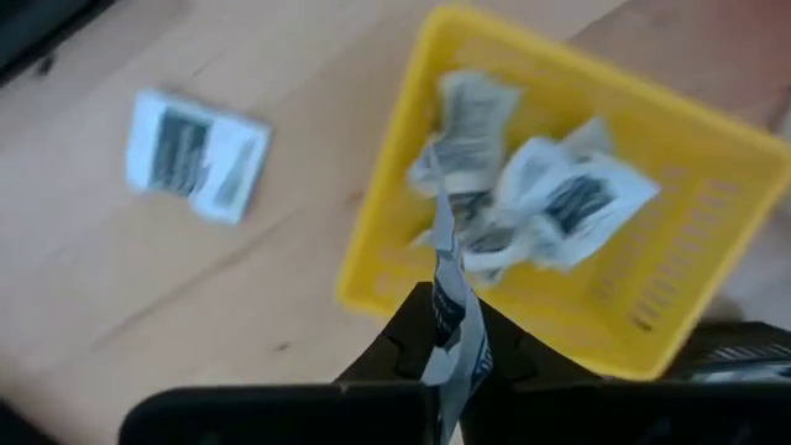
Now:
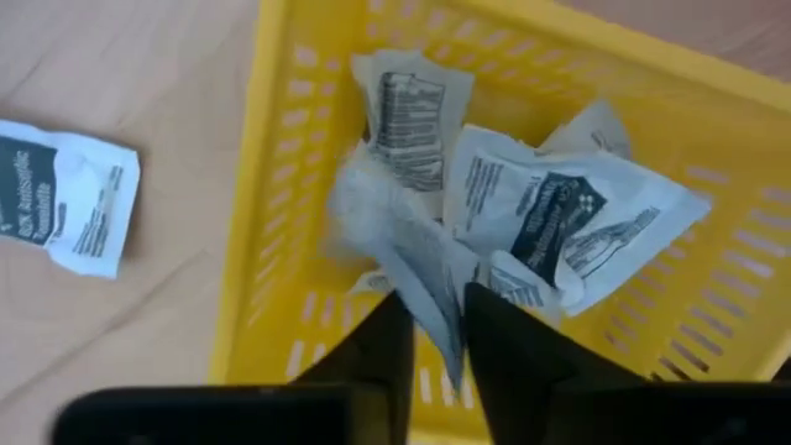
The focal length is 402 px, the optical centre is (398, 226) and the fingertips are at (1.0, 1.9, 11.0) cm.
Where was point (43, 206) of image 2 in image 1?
[192, 167]
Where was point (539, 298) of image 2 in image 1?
[553, 252]
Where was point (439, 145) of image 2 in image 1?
[488, 138]
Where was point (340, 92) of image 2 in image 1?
[424, 97]
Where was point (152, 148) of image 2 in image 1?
[277, 127]
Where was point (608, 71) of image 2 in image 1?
[609, 94]
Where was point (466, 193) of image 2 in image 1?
[518, 179]
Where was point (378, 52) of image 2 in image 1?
[456, 72]
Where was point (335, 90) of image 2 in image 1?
[422, 96]
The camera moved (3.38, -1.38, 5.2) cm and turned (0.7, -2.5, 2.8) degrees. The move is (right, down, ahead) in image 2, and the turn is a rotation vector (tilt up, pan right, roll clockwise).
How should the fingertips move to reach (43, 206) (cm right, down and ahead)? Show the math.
In image 1: (192, 167)
Lens distortion: small
Corrected for the turn = (192, 167) rotated by (-0.7, 2.5, -2.8) degrees = (212, 183)
Disparity in x = 212 - 43 = 169 px
Pixels from centre = 212 - 398 = -186 px
Depth = (focal length * move right - pixels from centre * move ahead) / disparity = (402 * 3.38 - (-186) * 5.2) / 169 = (1358.76 - (-967.2)) / 169 = 2325.96 / 169 = 13.8 cm
Right of the camera: about -12.4 cm
Down from the camera: about -0.7 cm
Offset = (right, down, depth) - fingertips = (-12.4, -0.7, 13.8) - (1.0, 1.9, 11.0) = (-13.4, -2.6, 2.8) cm
Would closing now pinch that exact spot? no
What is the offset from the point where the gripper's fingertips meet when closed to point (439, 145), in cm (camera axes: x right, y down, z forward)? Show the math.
In image 1: (488, 138)
Lens distortion: small
Corrected for the turn = (488, 138) rotated by (-0.7, 2.5, -2.8) degrees = (502, 137)
Disparity in x = 502 - 439 = 63 px
Pixels from centre = 502 - 398 = 104 px
Depth = (focal length * move right - pixels from centre * move ahead) / disparity = (402 * 3.38 - 104 * 5.2) / 63 = (1358.76 - 540.8) / 63 = 817.96 / 63 = 13.0 cm
Right of the camera = (x - centre x) * depth / focal length = (439 - 398) * 13.0 / 402 = 1.3 cm
Down from the camera = (y - centre y) * depth / focal length = (145 - 226) * 13.0 / 402 = -2.6 cm
Offset = (right, down, depth) - fingertips = (1.3, -2.6, 13.0) - (1.0, 1.9, 11.0) = (0.3, -4.5, 2.0) cm
Would closing now pinch that exact spot? no
